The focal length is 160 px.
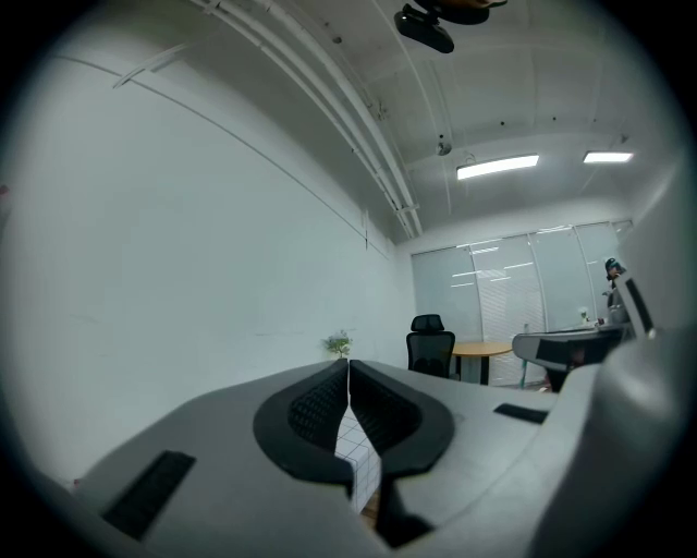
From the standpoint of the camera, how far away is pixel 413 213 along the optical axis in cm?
249.5

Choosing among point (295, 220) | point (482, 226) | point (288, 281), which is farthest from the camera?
point (482, 226)

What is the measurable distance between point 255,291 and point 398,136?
3.010m

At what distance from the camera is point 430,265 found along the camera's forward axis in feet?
9.886

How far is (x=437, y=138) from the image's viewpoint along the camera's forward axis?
2023 millimetres

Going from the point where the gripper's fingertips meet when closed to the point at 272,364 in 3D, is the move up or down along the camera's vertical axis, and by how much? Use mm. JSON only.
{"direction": "down", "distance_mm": 417}

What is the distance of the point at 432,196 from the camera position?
10.535ft

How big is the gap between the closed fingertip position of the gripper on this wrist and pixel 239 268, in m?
0.845

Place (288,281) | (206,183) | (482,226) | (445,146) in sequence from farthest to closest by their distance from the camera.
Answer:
(482,226) → (445,146) → (288,281) → (206,183)

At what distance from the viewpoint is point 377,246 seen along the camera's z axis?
97.03 inches

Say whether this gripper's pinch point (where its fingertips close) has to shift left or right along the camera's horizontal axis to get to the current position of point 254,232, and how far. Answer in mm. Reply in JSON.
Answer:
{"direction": "left", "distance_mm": 535}

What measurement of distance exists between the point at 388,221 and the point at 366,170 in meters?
1.124

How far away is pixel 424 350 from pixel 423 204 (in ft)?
10.147

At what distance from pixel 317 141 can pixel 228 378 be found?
7.321 feet

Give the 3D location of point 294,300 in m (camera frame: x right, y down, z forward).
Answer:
(-0.342, 0.133, 1.015)

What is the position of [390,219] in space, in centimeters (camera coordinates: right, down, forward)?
(95.2, -135.4, 352.2)

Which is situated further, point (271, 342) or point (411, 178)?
point (411, 178)

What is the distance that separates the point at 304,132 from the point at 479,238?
3272 millimetres

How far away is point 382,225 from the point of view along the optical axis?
9.683ft

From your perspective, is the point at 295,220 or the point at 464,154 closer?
the point at 295,220

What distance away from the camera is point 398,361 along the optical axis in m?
2.621

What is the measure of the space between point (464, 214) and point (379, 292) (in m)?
2.498

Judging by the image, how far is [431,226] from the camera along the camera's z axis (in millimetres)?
3123

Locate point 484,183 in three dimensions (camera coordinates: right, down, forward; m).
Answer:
(2.875, -2.034, 2.594)

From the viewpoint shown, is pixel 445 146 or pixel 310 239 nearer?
pixel 310 239

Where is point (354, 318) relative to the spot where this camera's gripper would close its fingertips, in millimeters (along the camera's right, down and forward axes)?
(54, 338, 1494)

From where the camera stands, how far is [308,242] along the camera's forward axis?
3.941 ft
